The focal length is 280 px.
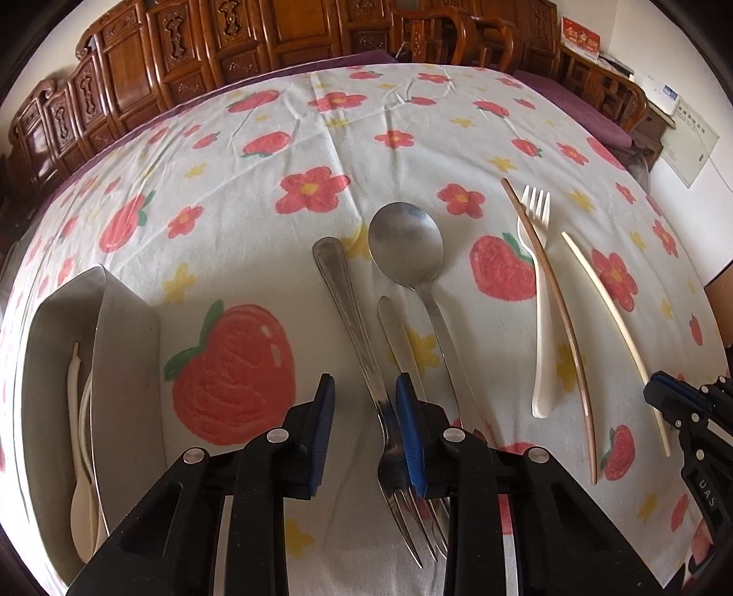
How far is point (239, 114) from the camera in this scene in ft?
0.899

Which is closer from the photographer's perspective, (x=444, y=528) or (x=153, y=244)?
(x=444, y=528)

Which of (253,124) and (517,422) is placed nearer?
(517,422)

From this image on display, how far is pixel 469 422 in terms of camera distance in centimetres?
12.0

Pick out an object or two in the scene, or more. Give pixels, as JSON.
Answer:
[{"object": "container", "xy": [123, 366]}]

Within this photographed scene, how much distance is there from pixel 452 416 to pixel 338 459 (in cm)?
5.7

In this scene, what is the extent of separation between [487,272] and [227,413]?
164 mm

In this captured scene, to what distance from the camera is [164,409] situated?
12.4 centimetres

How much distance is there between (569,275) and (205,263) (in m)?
0.246

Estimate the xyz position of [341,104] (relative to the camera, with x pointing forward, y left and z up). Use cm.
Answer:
(26.2, 2.8, 24.1)

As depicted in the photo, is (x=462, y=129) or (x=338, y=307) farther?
(x=462, y=129)

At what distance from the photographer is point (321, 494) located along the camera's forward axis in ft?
0.353

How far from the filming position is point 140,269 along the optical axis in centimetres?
16.9

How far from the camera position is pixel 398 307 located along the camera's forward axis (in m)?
0.147

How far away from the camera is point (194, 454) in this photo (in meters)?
0.064

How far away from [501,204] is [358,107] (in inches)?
7.84

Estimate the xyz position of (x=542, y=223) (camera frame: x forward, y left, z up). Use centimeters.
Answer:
(16.1, -12.3, 6.1)

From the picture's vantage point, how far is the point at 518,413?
0.393 ft
